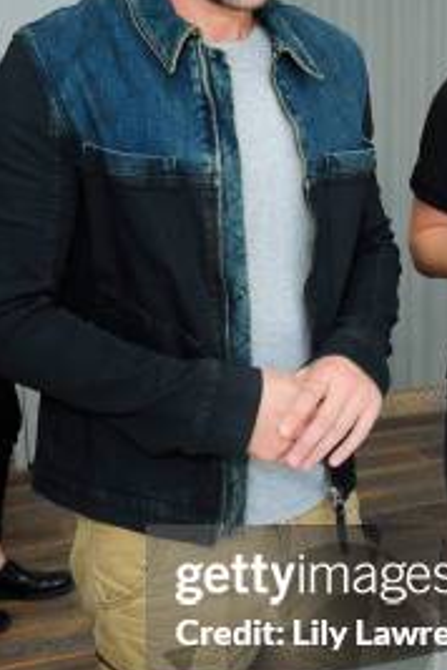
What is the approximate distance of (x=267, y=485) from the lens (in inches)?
55.2

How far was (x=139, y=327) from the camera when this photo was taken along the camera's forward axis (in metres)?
1.34

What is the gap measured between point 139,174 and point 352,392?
0.34 m

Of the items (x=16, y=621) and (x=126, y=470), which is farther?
(x=16, y=621)

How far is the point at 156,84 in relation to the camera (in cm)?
130

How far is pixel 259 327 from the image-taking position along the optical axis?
4.56 ft

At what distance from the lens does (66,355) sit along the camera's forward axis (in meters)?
1.25

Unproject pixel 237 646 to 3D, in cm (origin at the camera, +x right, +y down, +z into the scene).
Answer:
(2, 37, 136)

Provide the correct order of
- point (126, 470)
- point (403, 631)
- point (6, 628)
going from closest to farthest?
point (403, 631), point (126, 470), point (6, 628)

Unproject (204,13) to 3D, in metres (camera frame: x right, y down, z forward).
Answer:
(-0.02, -0.38, 1.35)

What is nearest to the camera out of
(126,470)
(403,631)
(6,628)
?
(403,631)

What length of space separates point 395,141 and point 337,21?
1.67 ft

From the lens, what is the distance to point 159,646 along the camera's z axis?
1.38 m

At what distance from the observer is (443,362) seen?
4.65m

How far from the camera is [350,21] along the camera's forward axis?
4.24 metres

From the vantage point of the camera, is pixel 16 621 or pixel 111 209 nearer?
pixel 111 209

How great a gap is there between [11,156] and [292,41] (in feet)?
1.25

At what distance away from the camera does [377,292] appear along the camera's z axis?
148 cm

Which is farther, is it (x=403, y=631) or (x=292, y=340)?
(x=292, y=340)

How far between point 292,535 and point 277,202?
42 centimetres

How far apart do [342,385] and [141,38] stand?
17.9 inches

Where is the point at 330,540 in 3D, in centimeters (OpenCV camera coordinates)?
(13, 25, 137)

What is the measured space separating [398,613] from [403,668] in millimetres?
79
